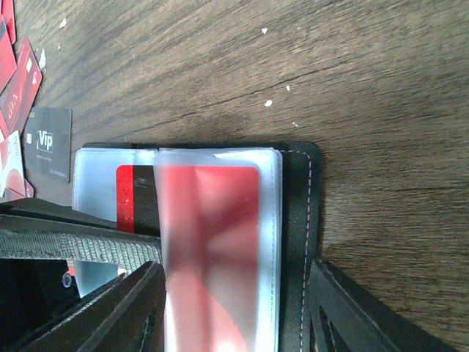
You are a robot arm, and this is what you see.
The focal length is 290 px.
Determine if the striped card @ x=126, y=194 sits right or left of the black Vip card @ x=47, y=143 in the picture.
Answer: right
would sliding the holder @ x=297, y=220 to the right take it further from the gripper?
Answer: Yes
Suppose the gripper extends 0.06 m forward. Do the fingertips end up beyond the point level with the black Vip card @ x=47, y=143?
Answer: No
